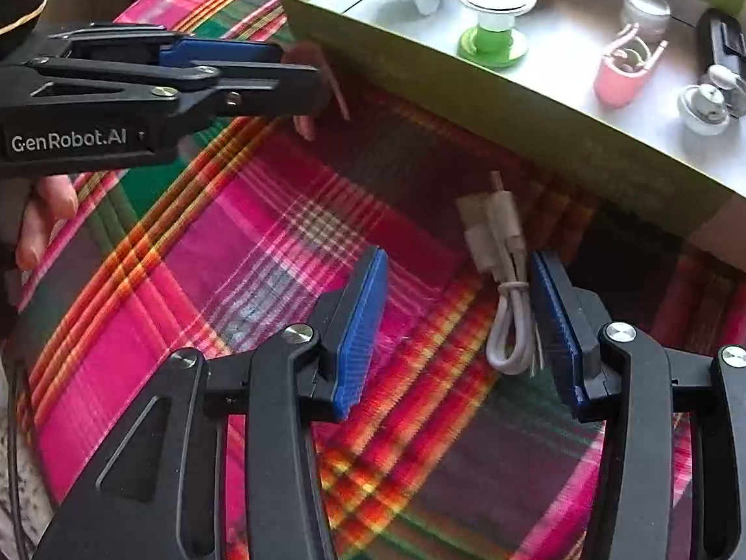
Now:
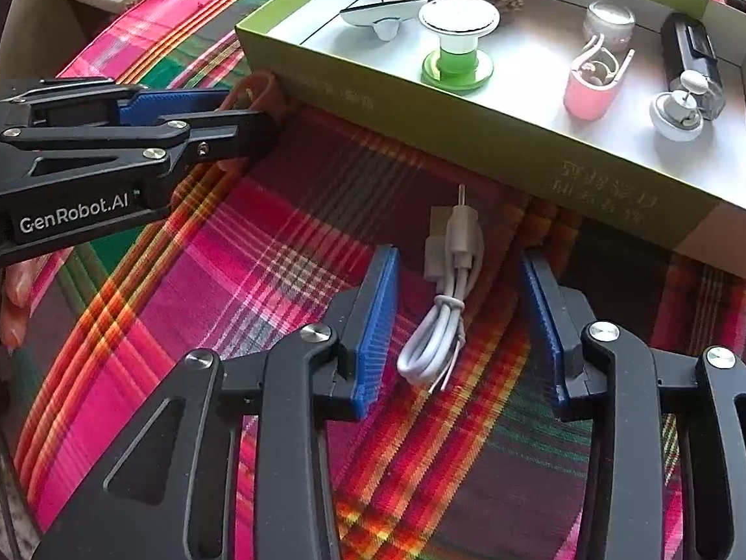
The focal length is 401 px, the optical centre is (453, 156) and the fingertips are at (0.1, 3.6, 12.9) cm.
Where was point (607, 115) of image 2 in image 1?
[635, 102]
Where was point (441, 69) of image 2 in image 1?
[477, 45]
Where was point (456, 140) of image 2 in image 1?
[485, 114]
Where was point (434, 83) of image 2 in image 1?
[470, 58]
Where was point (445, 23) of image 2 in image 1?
[483, 0]
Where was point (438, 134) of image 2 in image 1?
[468, 107]
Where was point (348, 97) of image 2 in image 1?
[385, 66]
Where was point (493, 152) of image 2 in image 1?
[520, 127]
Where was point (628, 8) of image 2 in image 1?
[665, 0]
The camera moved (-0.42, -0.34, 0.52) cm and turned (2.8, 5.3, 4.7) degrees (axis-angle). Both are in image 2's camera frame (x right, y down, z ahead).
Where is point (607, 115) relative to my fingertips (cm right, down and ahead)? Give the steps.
In image 1: (635, 102)
Lens distortion: too large to triangulate
Depth ≈ 16.7 cm
Right of the camera ≈ 6.8 cm
Down from the camera ≈ -1.8 cm
Offset = (right, down, depth) − fingertips = (6.8, -1.8, 16.7) − (0.1, 3.6, 12.9) = (6.7, -5.4, 3.8) cm
Is that point where the fingertips would close? no
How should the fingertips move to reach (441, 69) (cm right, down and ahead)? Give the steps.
In image 1: (477, 45)
Lens distortion: small
Without the rotation = (477, 45) rotated by (-2.8, -5.3, -4.7) degrees = (432, 66)
Parallax in x = 432 − 441 = -9 px, too small to triangulate
Depth ≈ 17.6 cm
Right of the camera = (x − centre x) × depth ÷ focal length = (441 − 453) × 17.6 ÷ 401 = -0.5 cm
Down from the camera = (y − centre y) × depth ÷ focal length = (69 − 156) × 17.6 ÷ 401 = -3.8 cm
Offset = (right, down, depth) − fingertips = (-0.5, -3.8, 17.6) − (0.1, 3.6, 12.9) = (-0.6, -7.4, 4.7) cm
Is that point where the fingertips would close? no
